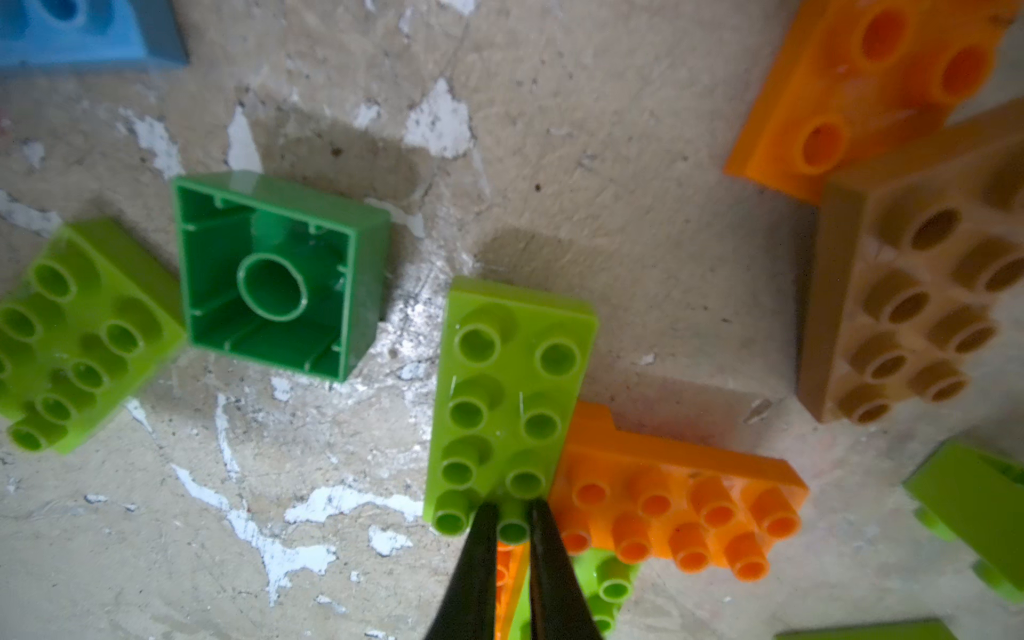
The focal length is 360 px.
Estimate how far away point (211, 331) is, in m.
0.075
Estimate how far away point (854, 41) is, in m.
0.059
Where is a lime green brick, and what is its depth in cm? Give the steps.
Position in the image: (517, 338)
Edge pixels: (436, 402), (567, 428)
Size in the image = √((567 - 436)² + (428 - 402)²) = 134 px
Actual size ≈ 3.0 cm
Distance from the camera = focal length · actual size / size in the image = 360 · 3.0 / 134 = 8.1 cm
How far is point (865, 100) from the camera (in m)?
0.065
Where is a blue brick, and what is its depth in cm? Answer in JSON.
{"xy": [94, 34], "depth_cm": 6.3}
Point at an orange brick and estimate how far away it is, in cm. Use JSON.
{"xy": [876, 68], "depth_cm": 6.0}
